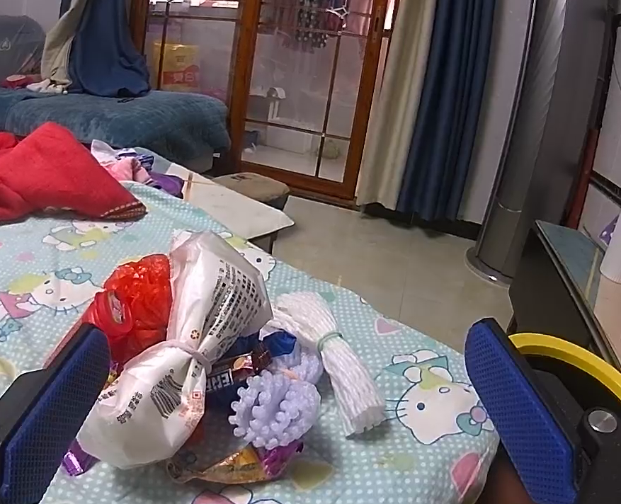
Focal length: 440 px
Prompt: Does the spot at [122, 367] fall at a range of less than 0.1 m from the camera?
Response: no

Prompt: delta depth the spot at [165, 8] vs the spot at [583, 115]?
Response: 0.82 m

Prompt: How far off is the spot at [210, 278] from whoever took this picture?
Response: 0.26 m

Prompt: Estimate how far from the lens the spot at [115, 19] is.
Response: 2.19 m

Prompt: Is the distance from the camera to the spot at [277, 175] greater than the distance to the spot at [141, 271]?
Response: yes

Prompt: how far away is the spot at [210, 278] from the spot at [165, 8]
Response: 2.81 m

